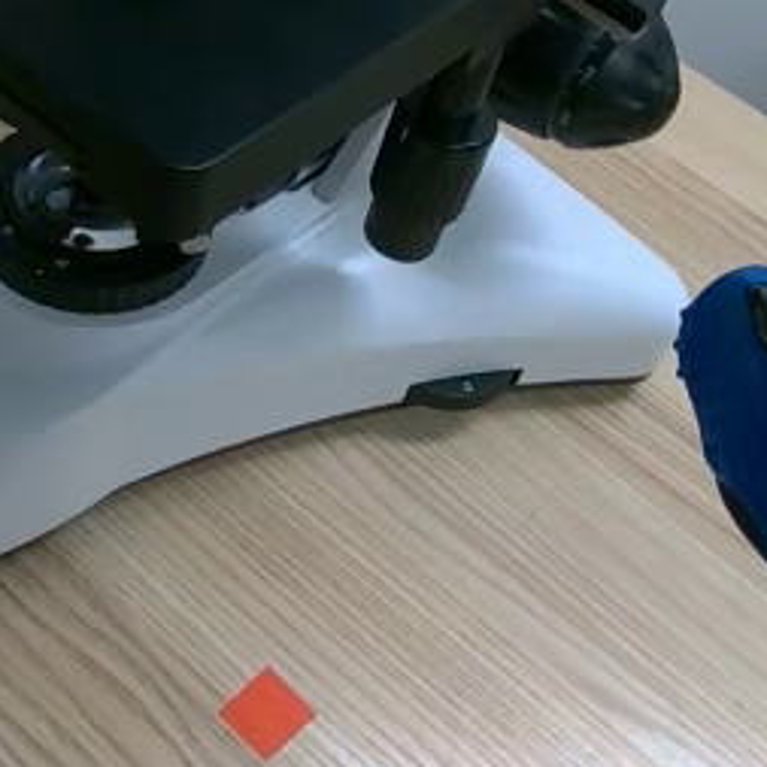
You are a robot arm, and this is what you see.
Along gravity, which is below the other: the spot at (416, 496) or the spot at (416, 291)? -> the spot at (416, 496)
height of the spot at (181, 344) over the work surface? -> about 67 mm
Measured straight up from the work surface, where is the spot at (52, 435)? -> about 56 mm
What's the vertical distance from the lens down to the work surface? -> about 315 mm
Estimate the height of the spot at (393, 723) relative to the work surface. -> about 0 mm
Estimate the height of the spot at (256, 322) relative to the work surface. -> about 63 mm
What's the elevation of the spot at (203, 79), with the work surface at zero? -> about 186 mm
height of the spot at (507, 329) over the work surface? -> about 43 mm
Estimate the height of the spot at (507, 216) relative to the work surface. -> about 61 mm
